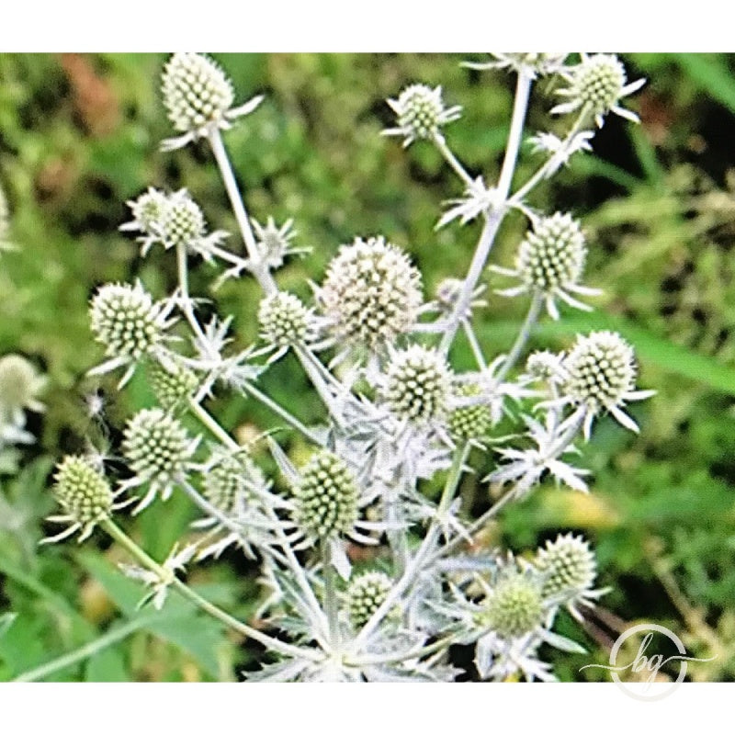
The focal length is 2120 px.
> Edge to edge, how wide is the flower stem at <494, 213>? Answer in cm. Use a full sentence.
A gripper closing on the flower stem at <494, 213> needs an opening of about 0.3 cm.
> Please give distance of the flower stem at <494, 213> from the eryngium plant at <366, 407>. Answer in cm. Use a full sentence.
The vector from the flower stem at <494, 213> to the eryngium plant at <366, 407> has a length of 5.0 cm.
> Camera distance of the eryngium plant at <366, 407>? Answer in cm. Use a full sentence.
Looking through the camera, the eryngium plant at <366, 407> is about 42.8 cm away.
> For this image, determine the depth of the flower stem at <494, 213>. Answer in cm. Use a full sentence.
Relative to the camera, the flower stem at <494, 213> sits at a depth of 44.1 cm.
